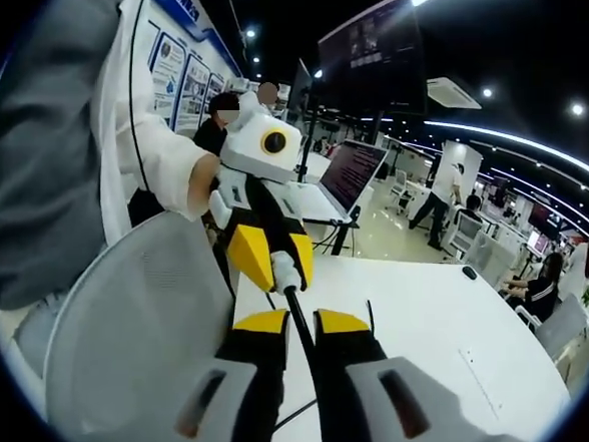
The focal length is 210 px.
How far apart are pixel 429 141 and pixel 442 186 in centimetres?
266.5

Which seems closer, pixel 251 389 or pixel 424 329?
pixel 251 389

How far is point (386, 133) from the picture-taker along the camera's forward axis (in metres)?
4.796

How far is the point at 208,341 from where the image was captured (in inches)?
12.17

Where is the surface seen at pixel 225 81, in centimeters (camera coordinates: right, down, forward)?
(-136.0, -266.9, 329.2)

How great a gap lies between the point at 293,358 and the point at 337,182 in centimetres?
60.0

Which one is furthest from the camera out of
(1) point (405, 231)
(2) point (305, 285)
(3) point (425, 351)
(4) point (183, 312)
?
(1) point (405, 231)

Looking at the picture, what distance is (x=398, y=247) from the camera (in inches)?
108.02

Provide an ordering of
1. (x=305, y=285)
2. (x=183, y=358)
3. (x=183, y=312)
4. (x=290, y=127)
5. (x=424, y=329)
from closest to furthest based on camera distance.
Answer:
(x=305, y=285) → (x=290, y=127) → (x=183, y=358) → (x=183, y=312) → (x=424, y=329)

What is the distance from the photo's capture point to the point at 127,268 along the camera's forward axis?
0.633 ft

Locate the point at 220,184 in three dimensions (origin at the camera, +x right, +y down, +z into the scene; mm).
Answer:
(-66, -32, 180)

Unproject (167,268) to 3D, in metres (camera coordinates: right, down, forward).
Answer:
(-0.189, 0.070, 0.270)

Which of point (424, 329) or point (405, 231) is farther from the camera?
point (405, 231)

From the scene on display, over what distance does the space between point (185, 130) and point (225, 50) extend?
66.40 inches

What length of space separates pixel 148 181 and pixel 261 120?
20.5cm

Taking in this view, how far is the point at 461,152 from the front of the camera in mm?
4273

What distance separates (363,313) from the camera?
488 millimetres

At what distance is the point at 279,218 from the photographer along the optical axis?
0.611 feet

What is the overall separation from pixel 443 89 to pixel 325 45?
265.5 cm

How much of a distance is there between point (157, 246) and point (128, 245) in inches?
2.22

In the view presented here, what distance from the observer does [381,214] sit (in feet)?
12.846

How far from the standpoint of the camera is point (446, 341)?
401mm

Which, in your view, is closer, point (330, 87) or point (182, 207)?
point (182, 207)
